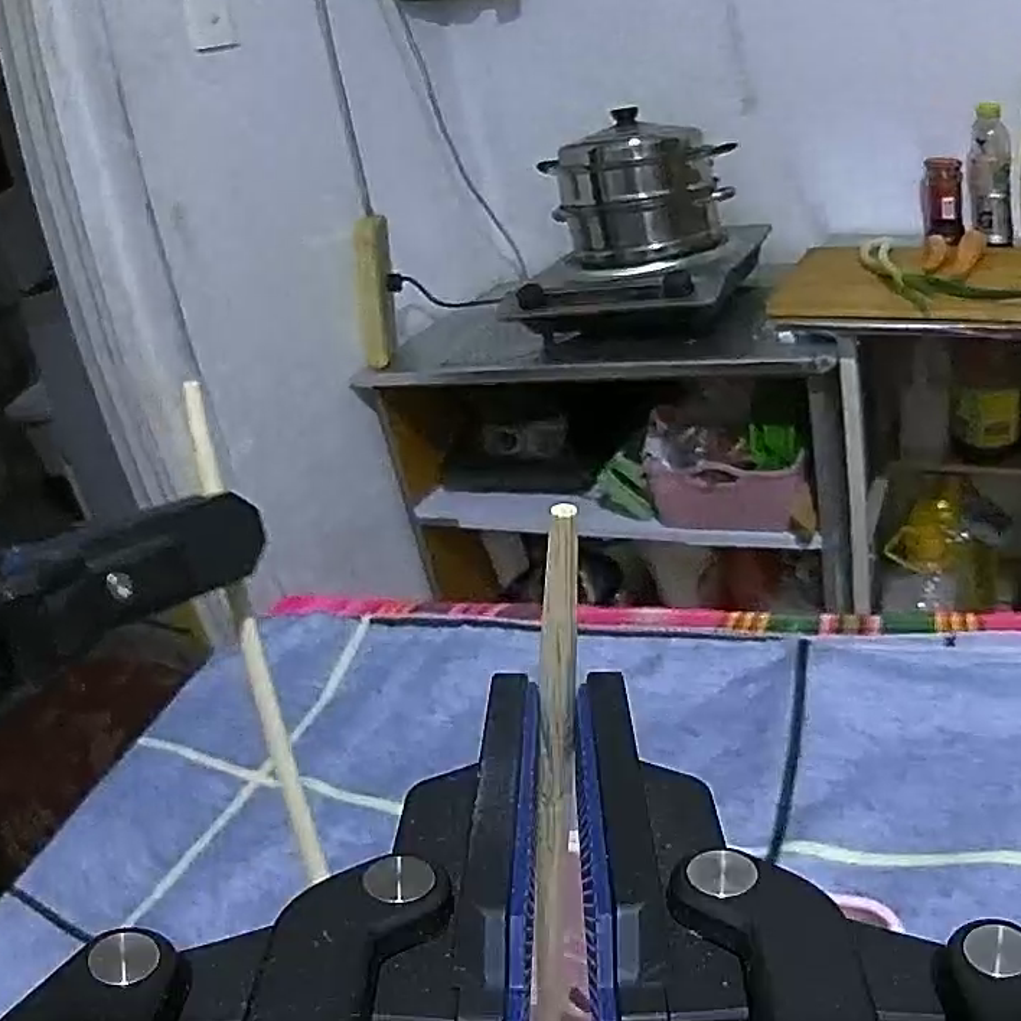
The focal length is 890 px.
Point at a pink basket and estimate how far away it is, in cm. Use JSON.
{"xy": [715, 496], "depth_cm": 122.0}
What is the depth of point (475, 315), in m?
1.515
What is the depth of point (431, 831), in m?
0.088
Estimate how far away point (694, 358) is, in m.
1.120
